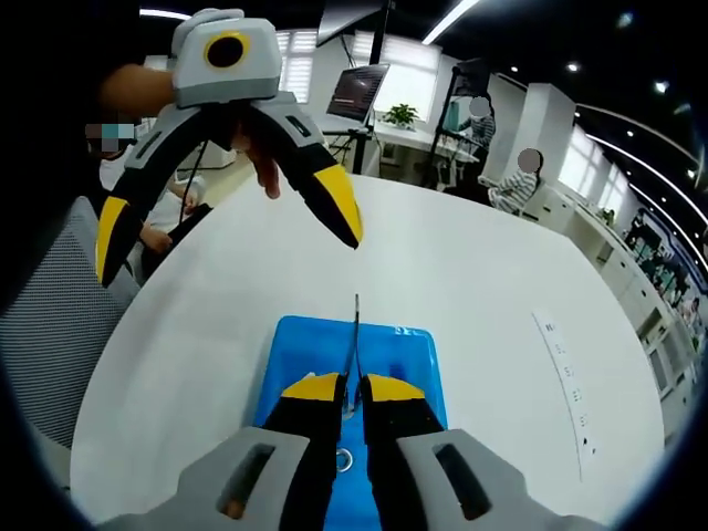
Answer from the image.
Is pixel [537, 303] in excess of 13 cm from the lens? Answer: yes
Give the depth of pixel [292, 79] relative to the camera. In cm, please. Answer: About 287.7 cm.
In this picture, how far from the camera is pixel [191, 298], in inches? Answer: 8.9 in from the camera.
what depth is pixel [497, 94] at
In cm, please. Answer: Approximately 259.3 cm.
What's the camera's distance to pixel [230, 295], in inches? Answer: 9.5 in from the camera.
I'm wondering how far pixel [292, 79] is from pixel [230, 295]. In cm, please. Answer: Approximately 430.7 cm.
